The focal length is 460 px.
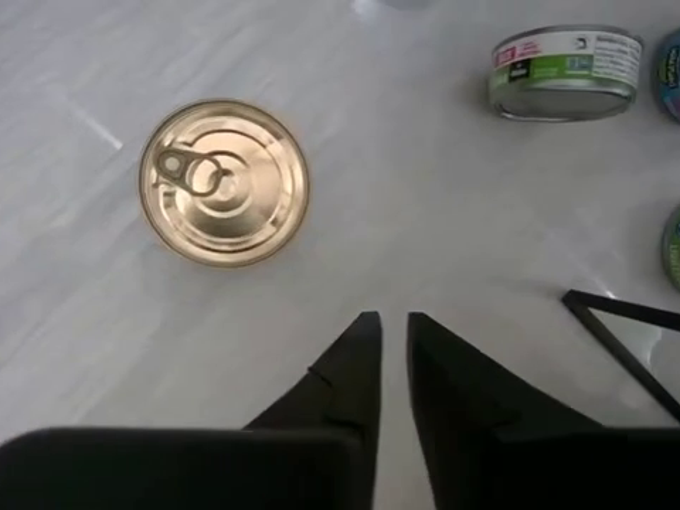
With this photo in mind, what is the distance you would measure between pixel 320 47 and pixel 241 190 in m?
0.114

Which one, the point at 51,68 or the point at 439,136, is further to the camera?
the point at 439,136

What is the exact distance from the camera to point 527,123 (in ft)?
1.072

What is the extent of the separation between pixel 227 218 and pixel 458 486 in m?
0.190

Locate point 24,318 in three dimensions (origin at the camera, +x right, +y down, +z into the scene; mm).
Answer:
(-173, 35, 253)

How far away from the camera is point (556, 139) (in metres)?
0.334

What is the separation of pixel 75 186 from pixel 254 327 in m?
0.129

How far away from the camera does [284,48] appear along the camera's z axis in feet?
0.917

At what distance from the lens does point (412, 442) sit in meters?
0.321

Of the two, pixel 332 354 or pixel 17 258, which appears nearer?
pixel 332 354

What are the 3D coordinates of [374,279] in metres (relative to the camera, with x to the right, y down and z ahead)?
(0.023, 0.016, 0.305)

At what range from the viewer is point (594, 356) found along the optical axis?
1.170 feet

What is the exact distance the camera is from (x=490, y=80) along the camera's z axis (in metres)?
0.286

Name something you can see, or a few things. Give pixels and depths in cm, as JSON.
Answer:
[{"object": "gold pull-tab can", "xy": [224, 180], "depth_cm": 23.5}]

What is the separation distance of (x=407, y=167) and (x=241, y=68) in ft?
0.394

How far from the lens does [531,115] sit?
0.304 m

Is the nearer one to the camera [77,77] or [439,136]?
[77,77]

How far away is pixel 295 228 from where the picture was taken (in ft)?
0.799
